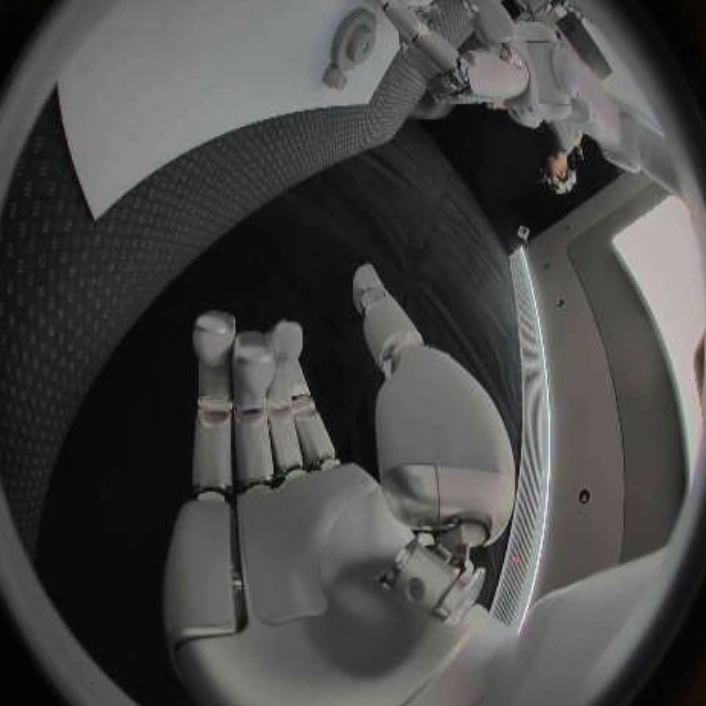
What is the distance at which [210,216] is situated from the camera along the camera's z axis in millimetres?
158

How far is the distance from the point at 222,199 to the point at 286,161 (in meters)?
0.100

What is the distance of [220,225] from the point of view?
18.5 cm

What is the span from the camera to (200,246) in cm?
17.6

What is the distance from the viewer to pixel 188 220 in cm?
13.4

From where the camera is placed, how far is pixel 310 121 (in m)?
0.183

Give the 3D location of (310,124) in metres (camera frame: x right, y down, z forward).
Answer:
(-0.049, -0.226, 0.189)

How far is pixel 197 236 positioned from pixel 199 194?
0.045 metres

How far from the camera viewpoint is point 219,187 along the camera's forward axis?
0.468 ft

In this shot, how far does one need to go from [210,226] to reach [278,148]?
10.4 centimetres

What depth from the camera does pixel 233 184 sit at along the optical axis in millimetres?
157

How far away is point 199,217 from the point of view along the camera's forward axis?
0.145 metres

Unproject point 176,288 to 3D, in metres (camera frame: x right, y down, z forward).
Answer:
(-0.192, -0.056, 0.168)

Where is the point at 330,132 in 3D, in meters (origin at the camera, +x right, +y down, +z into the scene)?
(-0.030, -0.267, 0.239)

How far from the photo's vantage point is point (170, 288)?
0.531ft
